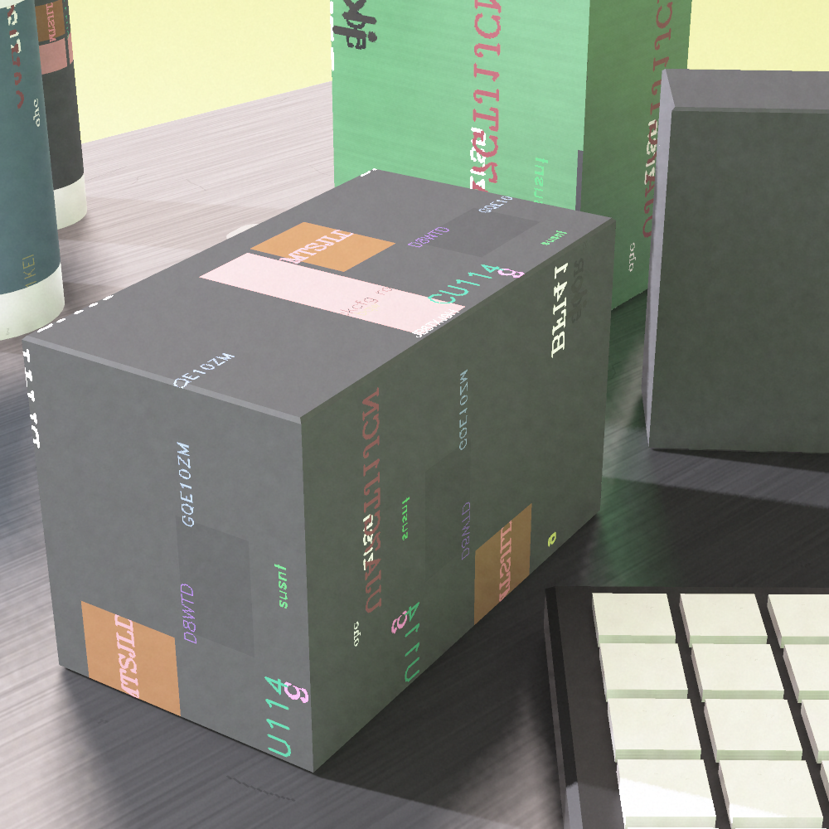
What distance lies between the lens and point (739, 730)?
32.3 centimetres

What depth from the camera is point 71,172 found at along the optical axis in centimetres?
61.4

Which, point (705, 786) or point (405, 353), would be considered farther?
point (405, 353)

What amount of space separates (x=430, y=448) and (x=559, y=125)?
0.625 feet

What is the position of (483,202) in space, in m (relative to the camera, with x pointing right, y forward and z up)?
(0.017, 0.405, 0.051)

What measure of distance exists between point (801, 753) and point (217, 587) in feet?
0.38

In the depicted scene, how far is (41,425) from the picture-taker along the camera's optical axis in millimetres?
342

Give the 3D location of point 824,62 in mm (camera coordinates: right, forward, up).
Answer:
(814, 3361, 699)

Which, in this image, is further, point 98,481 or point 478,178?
point 478,178

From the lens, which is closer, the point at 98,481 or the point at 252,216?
the point at 98,481

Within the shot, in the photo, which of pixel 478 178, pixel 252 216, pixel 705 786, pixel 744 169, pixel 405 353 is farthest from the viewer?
pixel 252 216

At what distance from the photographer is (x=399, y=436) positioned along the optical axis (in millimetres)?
334

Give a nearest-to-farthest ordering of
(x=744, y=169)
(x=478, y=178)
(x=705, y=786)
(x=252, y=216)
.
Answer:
(x=705, y=786)
(x=744, y=169)
(x=478, y=178)
(x=252, y=216)

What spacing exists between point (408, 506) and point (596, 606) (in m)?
0.05

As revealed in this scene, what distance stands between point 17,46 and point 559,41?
0.16m

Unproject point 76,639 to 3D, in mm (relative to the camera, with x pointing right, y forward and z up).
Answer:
(-73, 364, -48)

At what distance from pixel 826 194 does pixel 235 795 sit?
21.2 centimetres

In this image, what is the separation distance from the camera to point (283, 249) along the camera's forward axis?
37.7cm

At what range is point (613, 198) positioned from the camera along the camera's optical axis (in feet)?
1.73

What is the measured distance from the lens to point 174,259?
58.9 cm

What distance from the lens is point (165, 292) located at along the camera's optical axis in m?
0.35

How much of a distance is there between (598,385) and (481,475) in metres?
0.06

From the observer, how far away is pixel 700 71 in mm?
448
